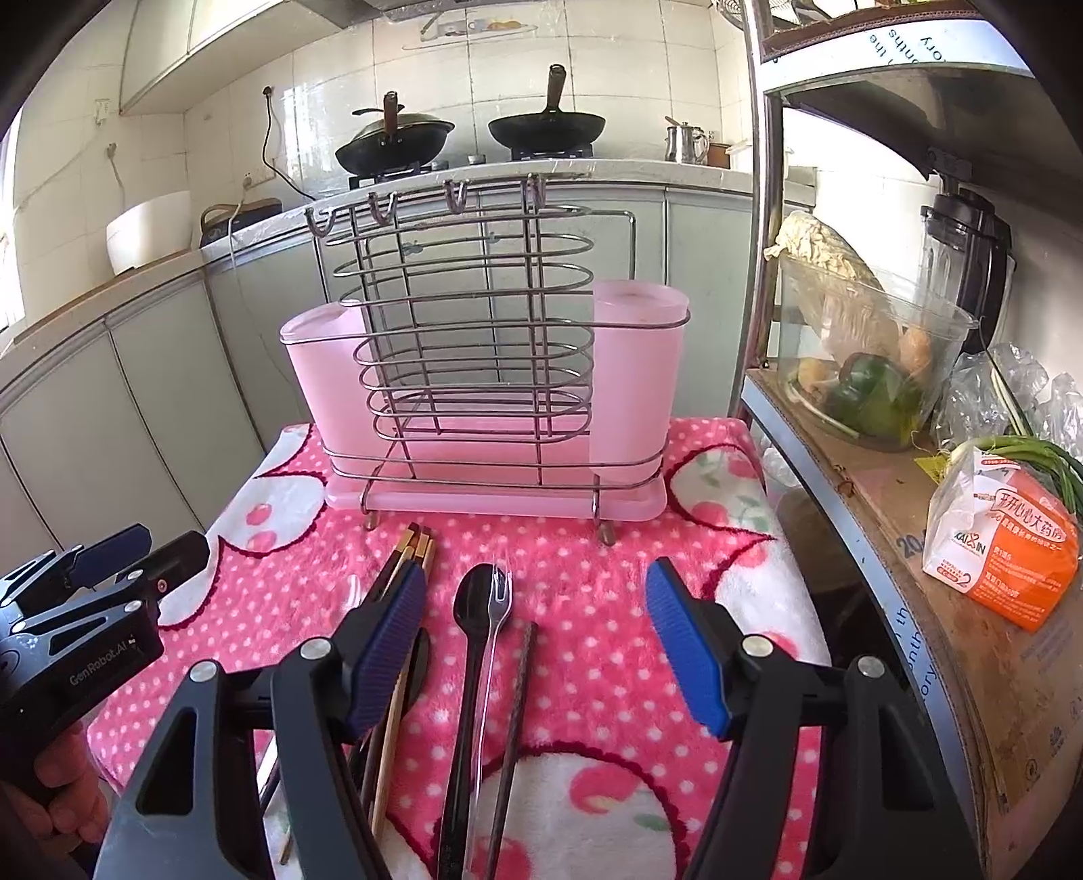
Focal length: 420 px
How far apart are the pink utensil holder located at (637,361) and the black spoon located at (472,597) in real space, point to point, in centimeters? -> approximately 17.3 centimeters
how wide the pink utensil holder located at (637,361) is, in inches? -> approximately 2.0 inches
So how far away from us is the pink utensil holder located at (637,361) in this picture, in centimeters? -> approximately 22.5 centimeters
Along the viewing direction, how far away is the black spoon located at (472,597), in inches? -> approximately 9.8 inches
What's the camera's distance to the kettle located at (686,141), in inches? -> approximately 32.3 inches
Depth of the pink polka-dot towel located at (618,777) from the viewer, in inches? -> approximately 6.3 inches
